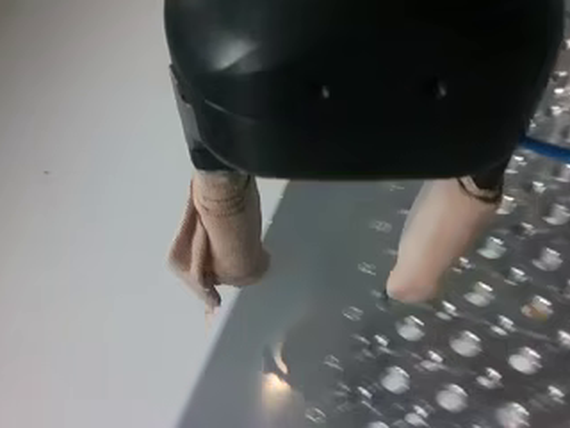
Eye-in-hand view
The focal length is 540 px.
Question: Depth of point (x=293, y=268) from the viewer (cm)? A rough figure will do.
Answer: 22 centimetres.

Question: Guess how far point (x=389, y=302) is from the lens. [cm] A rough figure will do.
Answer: 20 centimetres.

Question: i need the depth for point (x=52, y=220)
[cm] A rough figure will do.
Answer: 27 centimetres.

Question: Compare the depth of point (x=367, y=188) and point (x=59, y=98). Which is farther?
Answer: Point (x=59, y=98).

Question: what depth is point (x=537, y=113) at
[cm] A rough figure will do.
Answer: 23 centimetres.

